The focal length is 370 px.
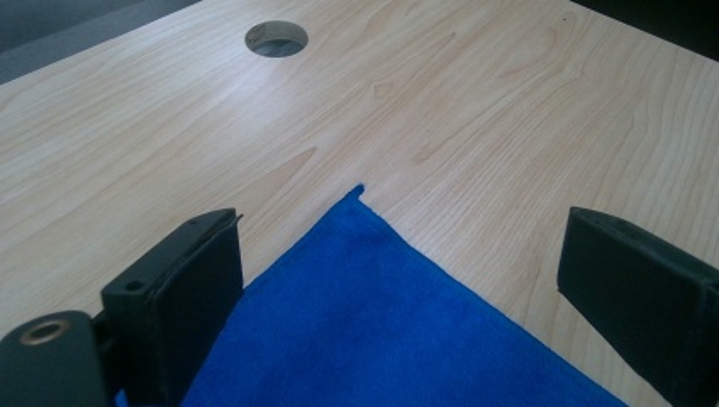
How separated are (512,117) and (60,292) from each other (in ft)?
0.935

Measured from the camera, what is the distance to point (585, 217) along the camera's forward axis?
0.287 ft

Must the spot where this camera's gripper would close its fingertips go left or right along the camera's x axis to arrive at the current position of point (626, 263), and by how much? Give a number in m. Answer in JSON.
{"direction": "right", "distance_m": 0.046}

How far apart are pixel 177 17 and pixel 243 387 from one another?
289 millimetres

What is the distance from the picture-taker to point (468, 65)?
0.291 meters

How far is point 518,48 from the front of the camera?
1.018 feet

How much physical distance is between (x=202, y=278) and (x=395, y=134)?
18.8 centimetres

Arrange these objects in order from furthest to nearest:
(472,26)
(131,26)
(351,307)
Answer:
(131,26) → (472,26) → (351,307)

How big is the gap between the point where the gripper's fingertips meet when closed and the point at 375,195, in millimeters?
103

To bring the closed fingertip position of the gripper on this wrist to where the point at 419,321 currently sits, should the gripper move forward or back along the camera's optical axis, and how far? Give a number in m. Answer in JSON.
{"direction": "forward", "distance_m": 0.061}

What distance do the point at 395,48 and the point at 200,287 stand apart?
0.888ft

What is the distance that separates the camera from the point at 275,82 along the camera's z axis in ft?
0.866

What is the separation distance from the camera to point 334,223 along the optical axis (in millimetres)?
196

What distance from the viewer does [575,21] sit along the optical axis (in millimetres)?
341

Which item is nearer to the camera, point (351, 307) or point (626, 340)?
point (626, 340)

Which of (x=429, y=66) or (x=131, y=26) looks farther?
(x=131, y=26)

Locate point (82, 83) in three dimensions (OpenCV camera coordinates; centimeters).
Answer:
(-18.9, -8.2, 24.8)

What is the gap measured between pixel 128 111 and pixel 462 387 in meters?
0.253

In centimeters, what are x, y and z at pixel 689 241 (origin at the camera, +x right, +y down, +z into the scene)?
(19.3, 2.2, 21.4)

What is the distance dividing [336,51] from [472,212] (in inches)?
6.62

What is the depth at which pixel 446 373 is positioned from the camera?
16.2 centimetres

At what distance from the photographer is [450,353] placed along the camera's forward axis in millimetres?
167

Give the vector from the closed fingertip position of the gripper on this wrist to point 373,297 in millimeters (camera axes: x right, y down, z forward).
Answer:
(-3, 38, 65)

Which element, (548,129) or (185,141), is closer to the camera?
(185,141)

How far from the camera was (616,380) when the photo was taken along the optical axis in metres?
0.168

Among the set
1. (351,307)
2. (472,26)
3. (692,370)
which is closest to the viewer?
(692,370)

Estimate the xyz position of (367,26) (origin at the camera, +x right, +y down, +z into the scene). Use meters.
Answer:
(0.006, -0.151, 0.311)
